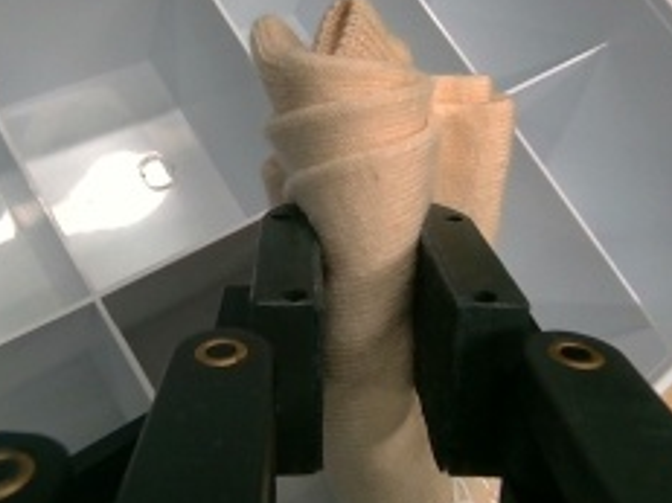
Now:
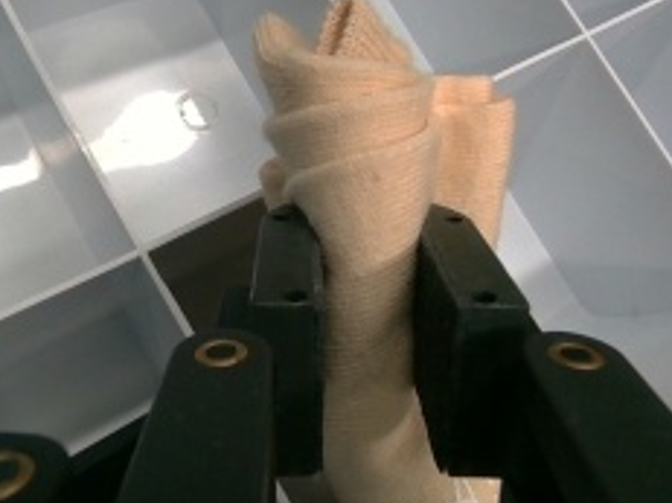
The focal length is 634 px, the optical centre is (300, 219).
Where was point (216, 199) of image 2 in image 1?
[173, 251]
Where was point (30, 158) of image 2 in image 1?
[5, 218]
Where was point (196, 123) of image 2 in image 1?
[155, 184]
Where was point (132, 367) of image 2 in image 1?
[95, 406]
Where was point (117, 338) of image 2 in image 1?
[82, 380]
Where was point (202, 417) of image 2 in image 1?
on the gripper
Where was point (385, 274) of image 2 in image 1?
moved
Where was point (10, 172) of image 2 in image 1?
out of view
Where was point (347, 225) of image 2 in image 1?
moved
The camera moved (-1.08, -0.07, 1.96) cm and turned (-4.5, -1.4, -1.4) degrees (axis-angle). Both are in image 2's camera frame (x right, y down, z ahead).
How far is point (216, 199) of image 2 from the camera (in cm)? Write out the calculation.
Same point in image 1: (173, 251)
Lens distortion: small
With the camera's turn undone = (173, 251) rotated by (4.5, 1.4, 1.4) degrees = (189, 198)
Parallax in x = 189 - 216 = -27 px
Pixels from centre = 189 - 300 = -111 px
Depth = (focal length × move right - pixels from centre × move ahead) / parallax = (634 × (-1.08) - (-111) × 1.96) / (-27) = (-684.72 - (-217.56)) / (-27) = -467.16 / (-27) = 17.3 cm
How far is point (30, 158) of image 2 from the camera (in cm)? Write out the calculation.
Same point in image 1: (5, 218)
Lens distortion: small
With the camera's turn undone = (5, 218) rotated by (4.5, 1.4, 1.4) degrees = (23, 161)
Parallax in x = 23 - 30 = -7 px, too small to triangulate
Estimated depth ≈ 16.0 cm
